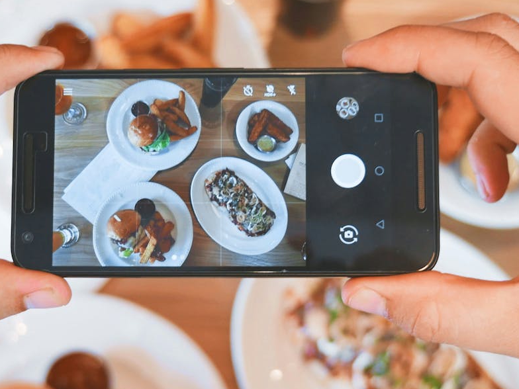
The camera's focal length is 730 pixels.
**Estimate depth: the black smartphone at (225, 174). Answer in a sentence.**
The distance between the camera and the black smartphone at (225, 174) comes out to 25.7 cm.

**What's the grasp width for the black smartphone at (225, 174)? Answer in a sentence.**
For the black smartphone at (225, 174), the width is 7.2 cm.

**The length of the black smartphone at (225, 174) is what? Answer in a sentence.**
At its longest, the black smartphone at (225, 174) measures roughly 14.6 cm.

